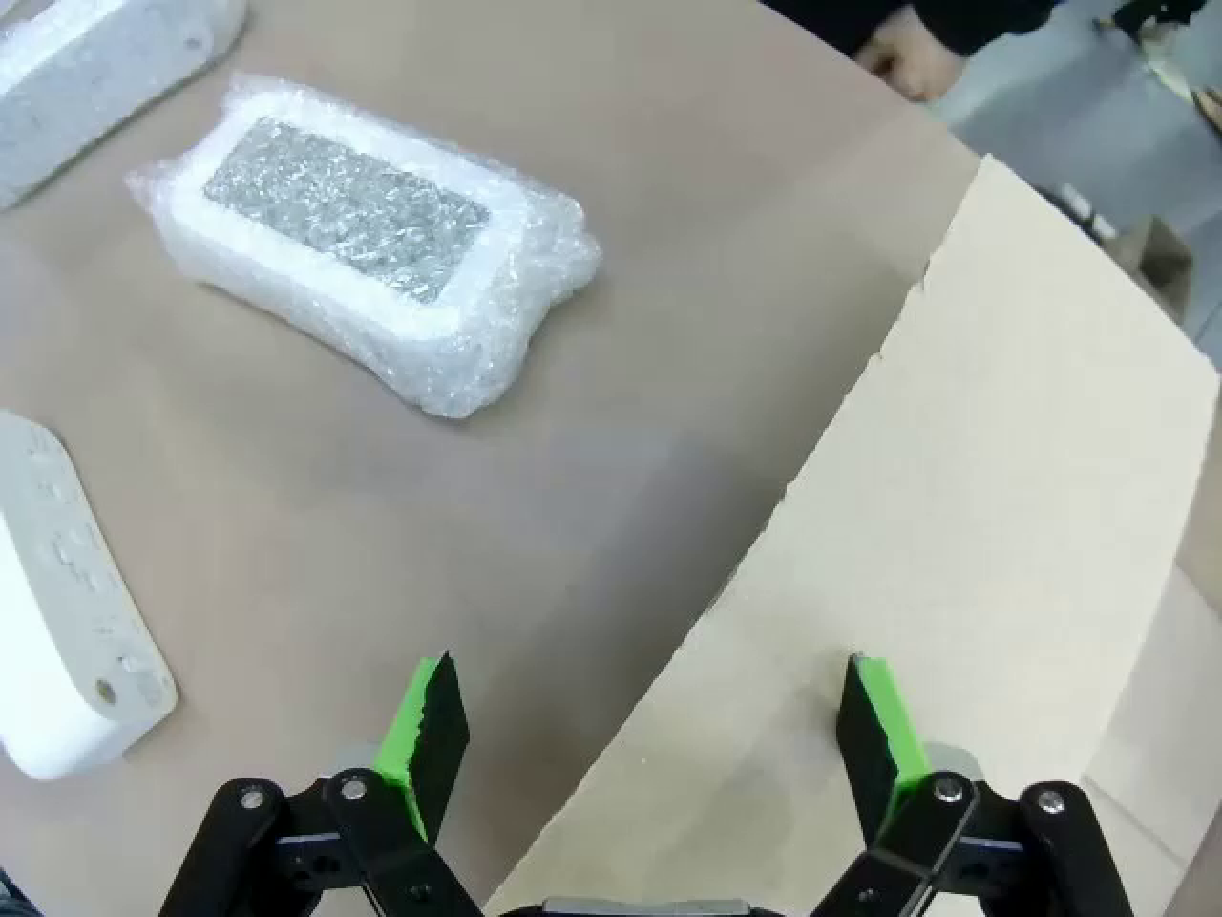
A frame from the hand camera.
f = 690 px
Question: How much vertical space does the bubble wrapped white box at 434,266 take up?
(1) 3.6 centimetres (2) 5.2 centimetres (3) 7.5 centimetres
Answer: 2

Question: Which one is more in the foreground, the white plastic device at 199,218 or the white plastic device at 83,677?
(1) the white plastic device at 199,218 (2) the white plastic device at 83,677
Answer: 2

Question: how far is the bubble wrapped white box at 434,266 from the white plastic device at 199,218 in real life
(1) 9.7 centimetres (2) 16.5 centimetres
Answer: 1

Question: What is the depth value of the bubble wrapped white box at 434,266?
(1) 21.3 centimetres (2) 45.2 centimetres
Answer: 1

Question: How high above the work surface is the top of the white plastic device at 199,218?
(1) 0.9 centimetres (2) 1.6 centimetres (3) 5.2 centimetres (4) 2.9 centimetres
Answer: 3

